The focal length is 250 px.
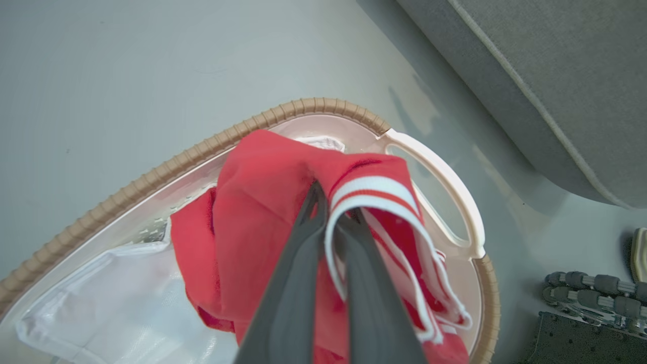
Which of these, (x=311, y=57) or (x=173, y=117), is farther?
(x=311, y=57)

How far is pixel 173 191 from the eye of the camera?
15.5 centimetres

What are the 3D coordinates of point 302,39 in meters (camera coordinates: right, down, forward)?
(-0.032, -0.200, 0.363)

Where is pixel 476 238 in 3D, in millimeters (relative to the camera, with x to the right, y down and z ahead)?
(110, 47, 175)

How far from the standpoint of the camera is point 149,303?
0.647 feet

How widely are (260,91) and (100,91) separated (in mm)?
190

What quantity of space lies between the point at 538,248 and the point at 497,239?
3.37 inches

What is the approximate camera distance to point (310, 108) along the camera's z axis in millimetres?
178

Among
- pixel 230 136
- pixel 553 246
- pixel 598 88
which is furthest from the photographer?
pixel 553 246

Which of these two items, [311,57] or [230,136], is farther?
[311,57]

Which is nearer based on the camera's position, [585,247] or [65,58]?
[65,58]

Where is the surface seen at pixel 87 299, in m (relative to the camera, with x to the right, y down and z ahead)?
(-0.154, 0.081, 0.151)

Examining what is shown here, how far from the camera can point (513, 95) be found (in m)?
0.298

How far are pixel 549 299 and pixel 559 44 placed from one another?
33.6 centimetres

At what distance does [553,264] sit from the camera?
38.6 centimetres

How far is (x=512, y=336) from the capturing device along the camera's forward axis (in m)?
0.338

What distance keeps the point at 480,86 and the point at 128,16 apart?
479mm

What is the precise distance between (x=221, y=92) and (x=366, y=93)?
0.204 m

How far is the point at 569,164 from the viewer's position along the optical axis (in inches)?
11.64

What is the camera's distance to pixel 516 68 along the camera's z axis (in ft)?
0.896

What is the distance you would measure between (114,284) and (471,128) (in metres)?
0.485

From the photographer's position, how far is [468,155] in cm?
39.2

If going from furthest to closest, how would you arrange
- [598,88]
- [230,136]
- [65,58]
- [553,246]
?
[553,246] → [65,58] → [598,88] → [230,136]
